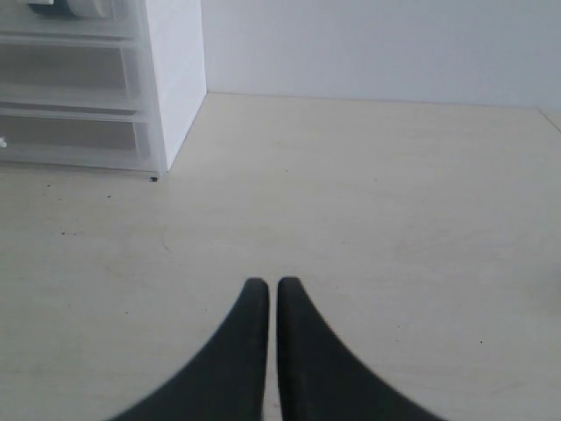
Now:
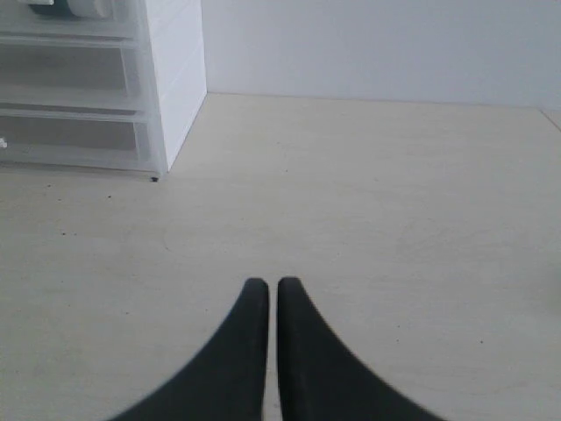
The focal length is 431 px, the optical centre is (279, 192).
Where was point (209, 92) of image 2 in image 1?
[209, 92]
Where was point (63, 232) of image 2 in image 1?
[63, 232]
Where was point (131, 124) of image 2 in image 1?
[130, 123]
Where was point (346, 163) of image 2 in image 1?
[346, 163]
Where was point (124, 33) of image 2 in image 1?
[124, 33]
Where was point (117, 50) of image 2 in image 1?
[117, 50]
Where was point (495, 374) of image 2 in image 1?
[494, 374]
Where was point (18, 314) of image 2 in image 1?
[18, 314]
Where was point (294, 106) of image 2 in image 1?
[294, 106]
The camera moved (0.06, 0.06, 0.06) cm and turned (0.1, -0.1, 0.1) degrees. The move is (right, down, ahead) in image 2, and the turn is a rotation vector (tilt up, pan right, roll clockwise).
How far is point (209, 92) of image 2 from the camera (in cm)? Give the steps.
Match in image 1: (209, 92)
Lens distortion: small
Without the rotation = (209, 92) rotated by (-0.1, 0.1, -0.1) degrees = (210, 93)
Parallax in x = 210 - 209 = 1 px, too small to triangulate
Estimated depth ≈ 68.1 cm
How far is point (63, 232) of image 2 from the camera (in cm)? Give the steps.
Match in image 1: (63, 232)
Lens distortion: small
Without the rotation = (63, 232) rotated by (-0.1, 0.1, -0.1) degrees = (64, 233)
Parallax in x = 64 - 63 = 1 px, too small to triangulate
Estimated depth ≈ 40.1 cm
